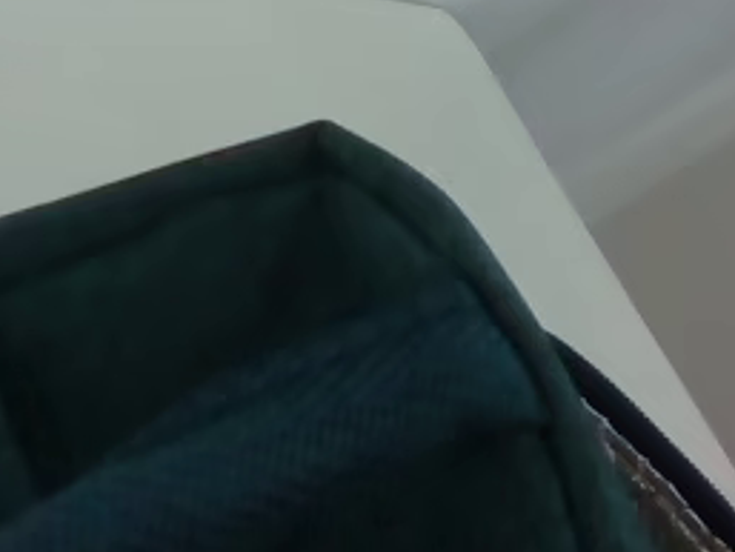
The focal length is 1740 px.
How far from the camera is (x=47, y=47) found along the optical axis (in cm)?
55.9

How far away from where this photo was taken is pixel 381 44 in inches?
31.28

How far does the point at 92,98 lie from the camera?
0.567 metres

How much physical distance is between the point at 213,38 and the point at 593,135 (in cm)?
72.8

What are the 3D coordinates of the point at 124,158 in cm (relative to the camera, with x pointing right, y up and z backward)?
(-7.9, 3.8, -56.4)

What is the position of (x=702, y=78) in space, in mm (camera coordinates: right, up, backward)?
(252, 150, -1341)

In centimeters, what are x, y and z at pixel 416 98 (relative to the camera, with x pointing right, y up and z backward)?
(2.2, 8.1, -79.4)

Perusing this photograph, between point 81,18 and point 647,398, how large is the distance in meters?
0.364

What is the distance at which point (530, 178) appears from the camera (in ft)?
2.819

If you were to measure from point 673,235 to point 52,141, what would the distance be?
1193 millimetres

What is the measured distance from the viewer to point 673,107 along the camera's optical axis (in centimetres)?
139.0

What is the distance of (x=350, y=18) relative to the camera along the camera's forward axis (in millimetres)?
779

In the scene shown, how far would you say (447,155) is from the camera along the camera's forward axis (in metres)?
0.789

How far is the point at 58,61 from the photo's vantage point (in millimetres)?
561

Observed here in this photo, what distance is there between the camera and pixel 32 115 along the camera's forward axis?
532 millimetres
